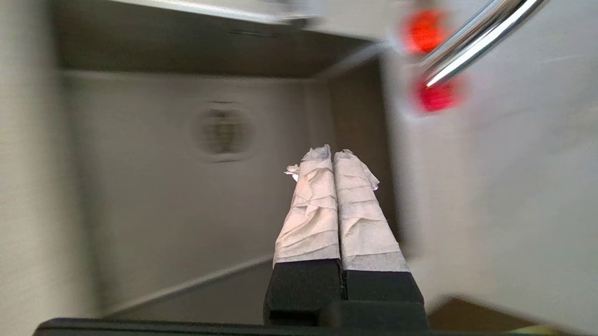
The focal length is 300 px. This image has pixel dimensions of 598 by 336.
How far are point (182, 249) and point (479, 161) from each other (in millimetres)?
545

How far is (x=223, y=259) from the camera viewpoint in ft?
1.70

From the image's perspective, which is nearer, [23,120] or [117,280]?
[23,120]

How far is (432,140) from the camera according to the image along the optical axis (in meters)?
0.59

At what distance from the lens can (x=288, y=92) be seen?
651 mm

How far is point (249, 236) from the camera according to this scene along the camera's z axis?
0.55 meters

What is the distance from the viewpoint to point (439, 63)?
0.57 m

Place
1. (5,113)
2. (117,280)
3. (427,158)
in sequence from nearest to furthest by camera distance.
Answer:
(5,113), (117,280), (427,158)

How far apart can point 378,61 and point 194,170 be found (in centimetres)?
37.8

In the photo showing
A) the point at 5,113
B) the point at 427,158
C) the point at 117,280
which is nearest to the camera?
the point at 5,113

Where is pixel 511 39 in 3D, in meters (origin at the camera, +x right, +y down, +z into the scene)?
(0.349, -0.213, 0.491)

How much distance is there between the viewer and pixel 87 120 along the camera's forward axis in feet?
1.36

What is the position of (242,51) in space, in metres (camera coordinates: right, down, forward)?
(-0.088, -0.182, 0.464)

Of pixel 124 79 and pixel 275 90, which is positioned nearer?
pixel 124 79

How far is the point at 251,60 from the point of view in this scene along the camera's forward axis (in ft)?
1.67

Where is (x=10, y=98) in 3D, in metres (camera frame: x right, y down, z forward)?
(-0.230, -0.056, 0.238)

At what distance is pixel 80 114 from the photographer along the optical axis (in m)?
0.41

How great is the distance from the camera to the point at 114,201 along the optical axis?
16.76 inches

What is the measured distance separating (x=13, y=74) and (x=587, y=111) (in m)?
0.68

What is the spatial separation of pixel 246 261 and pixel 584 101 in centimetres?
58.5

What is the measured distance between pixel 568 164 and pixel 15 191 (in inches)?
26.68

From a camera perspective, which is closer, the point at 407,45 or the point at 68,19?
the point at 68,19

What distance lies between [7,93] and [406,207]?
0.54 metres
